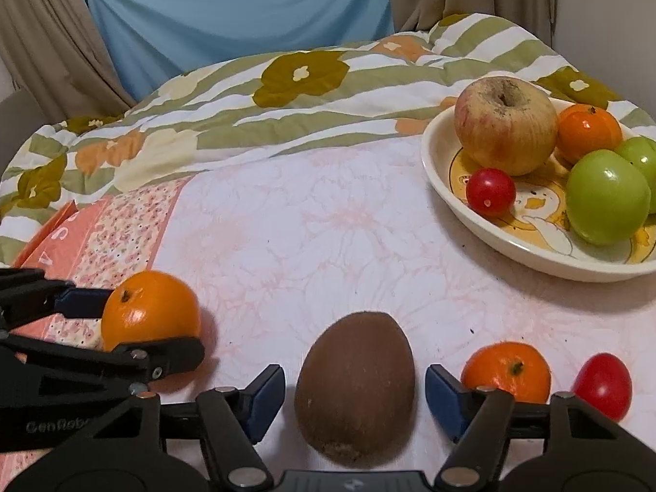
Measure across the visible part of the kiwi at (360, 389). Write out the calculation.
Physical size ~ 4.6 cm
Opposite edges: (296, 389), (416, 389)
Apparent size = 416 - 296 = 120 px
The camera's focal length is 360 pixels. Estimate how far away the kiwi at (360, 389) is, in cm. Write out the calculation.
Distance = focal length * physical size / apparent size = 360 * 4.6 / 120 = 13.8 cm
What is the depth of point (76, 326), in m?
0.22
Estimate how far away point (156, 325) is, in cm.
15.7
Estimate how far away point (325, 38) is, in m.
1.19
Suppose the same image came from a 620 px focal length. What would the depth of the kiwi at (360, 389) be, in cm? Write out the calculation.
Distance = focal length * physical size / apparent size = 620 * 4.6 / 120 = 23.8 cm
